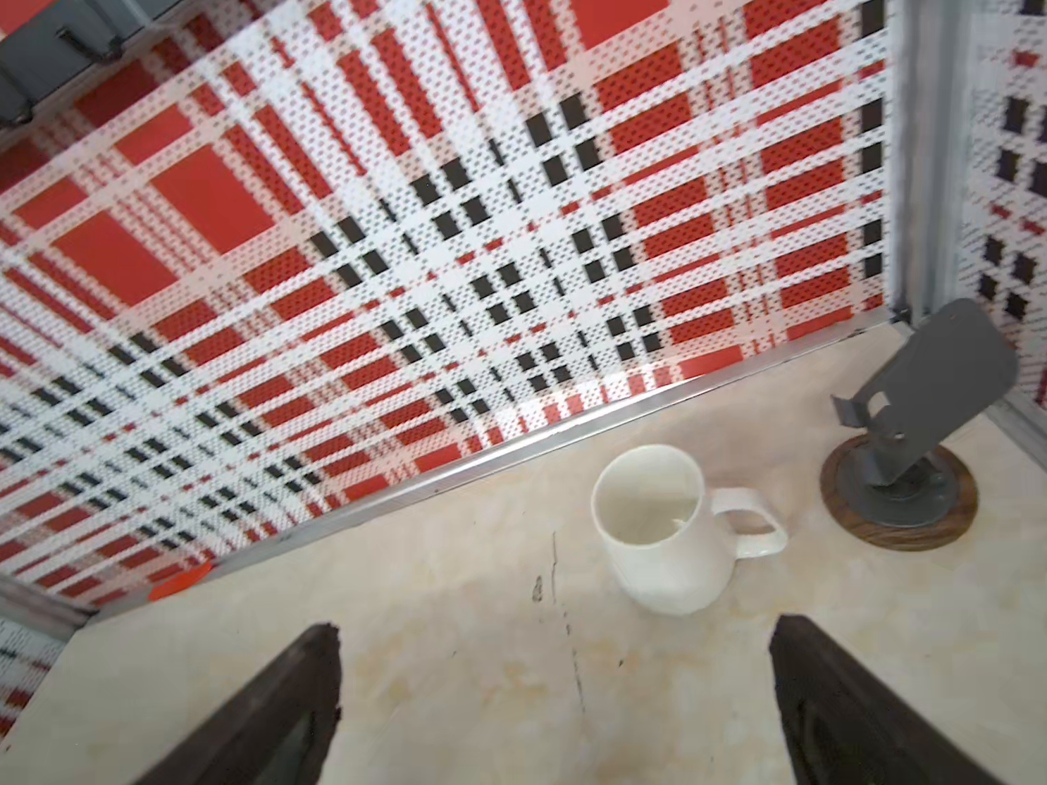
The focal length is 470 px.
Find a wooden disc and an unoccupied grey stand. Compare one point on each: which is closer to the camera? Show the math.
Wooden disc: pixel (907, 538), depth ≈ 31.7 cm
Unoccupied grey stand: pixel (925, 386), depth ≈ 28.2 cm
Comparison: 28.2 < 31.7
Closer to the camera: unoccupied grey stand
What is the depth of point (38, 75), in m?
0.30
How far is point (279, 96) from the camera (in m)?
0.36
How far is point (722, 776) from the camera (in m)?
0.28
